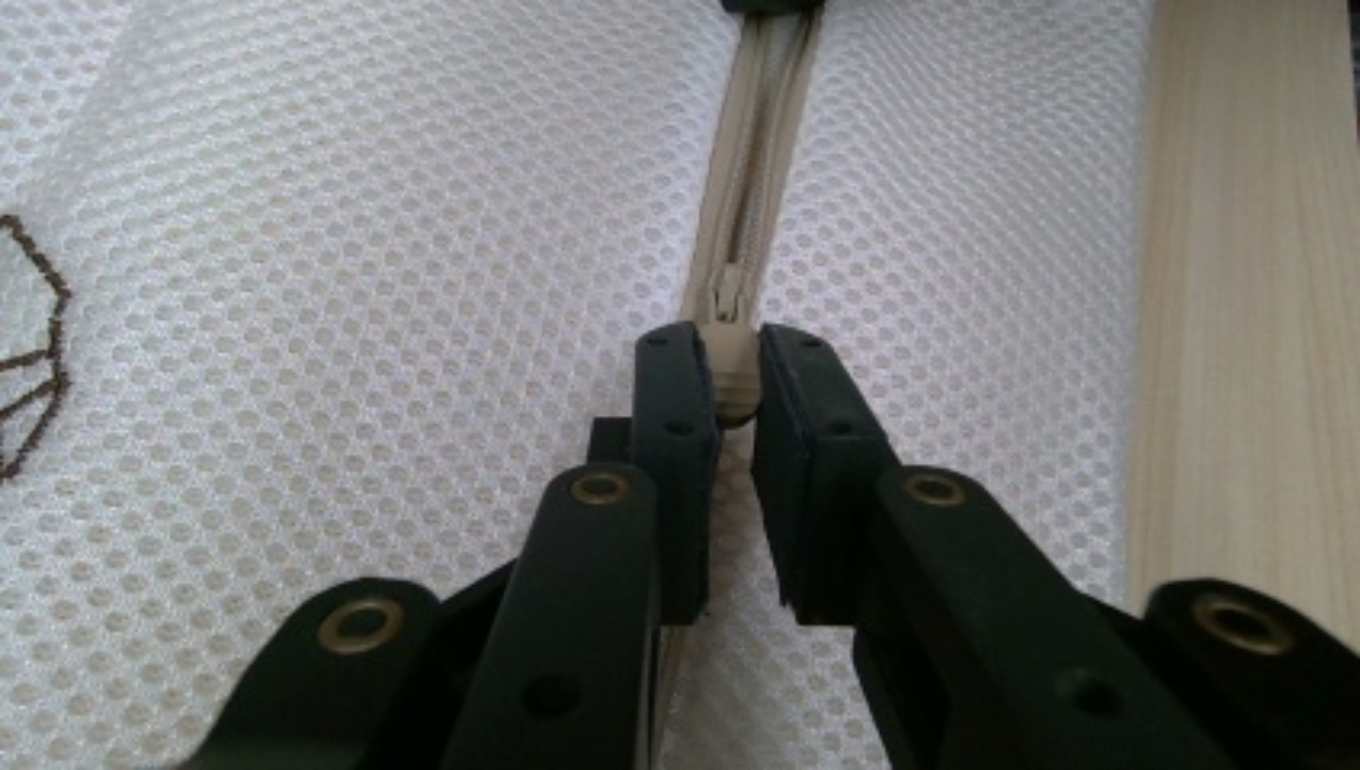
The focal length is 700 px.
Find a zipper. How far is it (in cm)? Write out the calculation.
Pixel: (771, 68)
Opposite edges: (705, 207), (774, 218)
Size in pixels = √((774 - 705)² + (218 - 207)²) = 70 px
Real size ≈ 1.3 cm
Depth = focal length × real size / size in pixels = 700 × 1.3 / 70 = 13.0 cm
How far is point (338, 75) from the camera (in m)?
0.131
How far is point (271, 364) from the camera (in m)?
0.115
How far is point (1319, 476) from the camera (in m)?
0.134
